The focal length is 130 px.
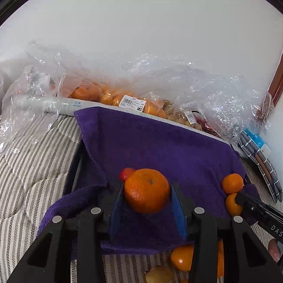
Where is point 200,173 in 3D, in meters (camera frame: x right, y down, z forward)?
(0.107, 0.058, 0.222)

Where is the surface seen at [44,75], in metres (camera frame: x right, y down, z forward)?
(-0.186, -0.130, 0.183)

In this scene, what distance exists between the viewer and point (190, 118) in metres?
0.330

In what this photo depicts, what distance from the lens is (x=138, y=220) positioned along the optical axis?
0.129 meters

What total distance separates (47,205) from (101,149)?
11.0cm

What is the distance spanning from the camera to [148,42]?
0.295 metres

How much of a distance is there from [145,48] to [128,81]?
0.110 meters

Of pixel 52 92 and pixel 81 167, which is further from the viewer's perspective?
pixel 52 92

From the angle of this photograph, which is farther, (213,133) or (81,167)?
(213,133)

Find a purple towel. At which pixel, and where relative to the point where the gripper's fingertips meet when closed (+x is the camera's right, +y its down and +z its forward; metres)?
[162, 148], offset (0.034, -0.031, 0.116)

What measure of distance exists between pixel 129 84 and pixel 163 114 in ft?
0.392

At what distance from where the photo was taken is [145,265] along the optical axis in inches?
3.70

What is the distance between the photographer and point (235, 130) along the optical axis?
31.4 centimetres

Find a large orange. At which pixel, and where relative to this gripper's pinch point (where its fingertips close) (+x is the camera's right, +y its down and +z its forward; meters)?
(146,190), offset (-0.001, -0.006, -0.029)

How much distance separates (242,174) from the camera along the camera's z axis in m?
0.228

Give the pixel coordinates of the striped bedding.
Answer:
[18,174]

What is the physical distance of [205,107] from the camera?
0.345 metres

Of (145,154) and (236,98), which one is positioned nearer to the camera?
(145,154)

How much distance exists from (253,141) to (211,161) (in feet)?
0.687

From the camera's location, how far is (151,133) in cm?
25.1

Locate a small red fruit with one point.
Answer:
[126,173]
